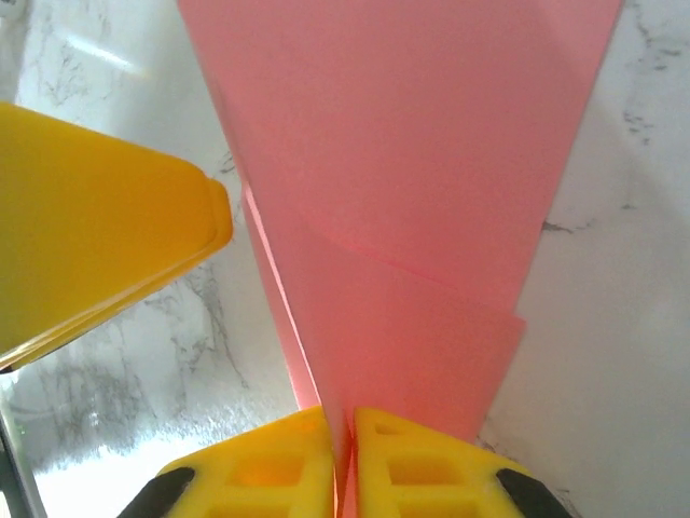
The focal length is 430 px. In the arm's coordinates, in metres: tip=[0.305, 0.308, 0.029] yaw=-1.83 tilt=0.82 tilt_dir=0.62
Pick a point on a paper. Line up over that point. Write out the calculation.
Paper: pixel (410, 162)
Spot straight below the gripper: (384, 412)
Gap right in the picture ~ 0.009 m
Gap up in the picture ~ 0.060 m
Picture right, in the arm's axes = (cos(yaw), sin(yaw)) = (cos(-1.83), sin(-1.83)) = (-0.256, -0.967)
Picture up, in the arm's axes = (-sin(yaw), cos(yaw)) = (0.967, -0.256)
Move = gap right * picture right + gap up * picture up = 0.009 * (-0.256, -0.967) + 0.060 * (0.967, -0.256) = (0.056, -0.024) m
New position = tip + move = (0.305, 0.308) + (0.056, -0.024) = (0.361, 0.284) m
Distance to move = sqrt(0.056**2 + (-0.024)**2) = 0.061 m
Lined up before the move (within 0.02 m)? 0.061 >= 0.02, so no
